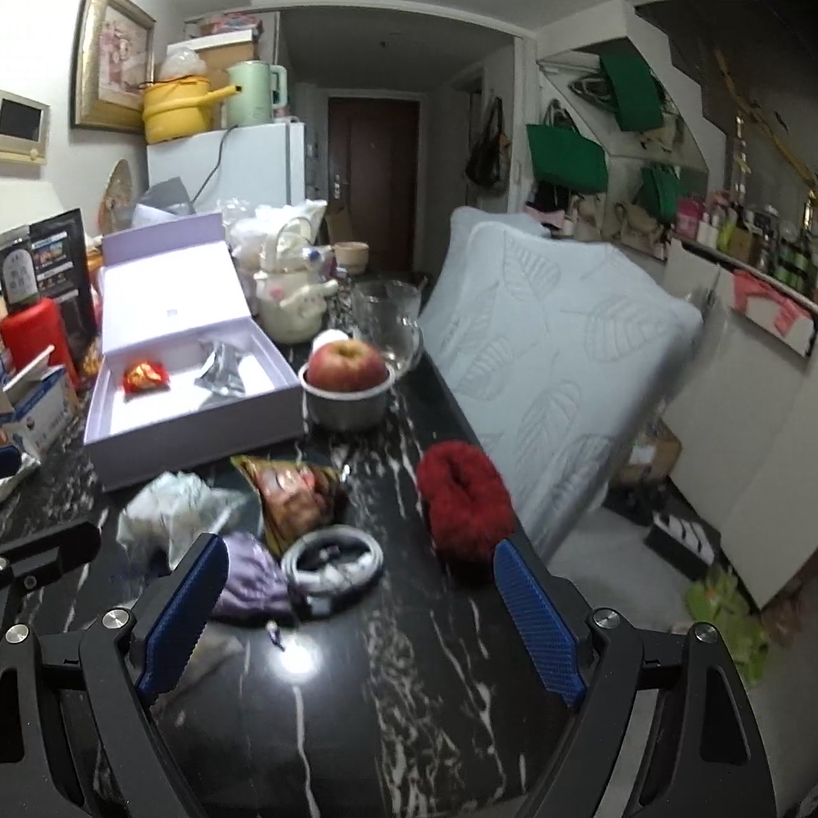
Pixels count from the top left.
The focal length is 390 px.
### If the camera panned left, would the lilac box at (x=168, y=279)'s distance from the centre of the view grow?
no

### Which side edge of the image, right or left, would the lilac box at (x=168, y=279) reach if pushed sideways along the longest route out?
right

